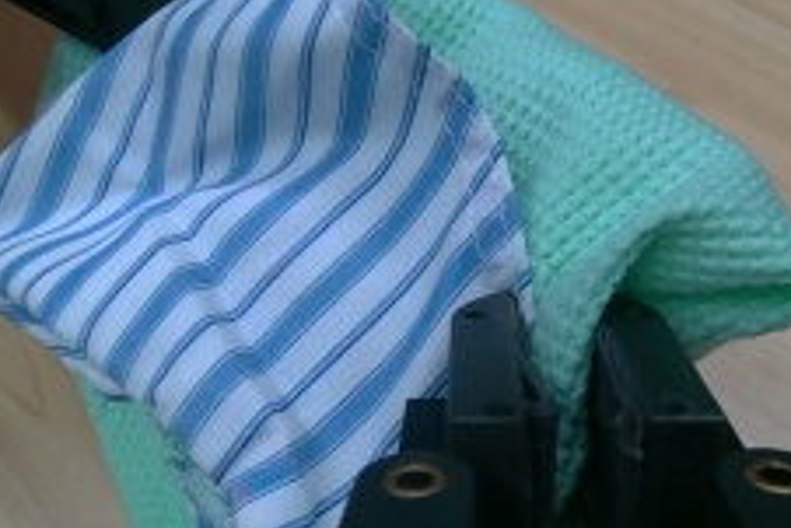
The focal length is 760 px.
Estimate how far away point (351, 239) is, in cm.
10.6
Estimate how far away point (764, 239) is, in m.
0.089
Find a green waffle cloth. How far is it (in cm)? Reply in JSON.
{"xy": [663, 225], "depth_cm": 8.7}
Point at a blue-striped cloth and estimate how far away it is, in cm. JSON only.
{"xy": [236, 229], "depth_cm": 11.2}
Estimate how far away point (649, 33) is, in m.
0.298
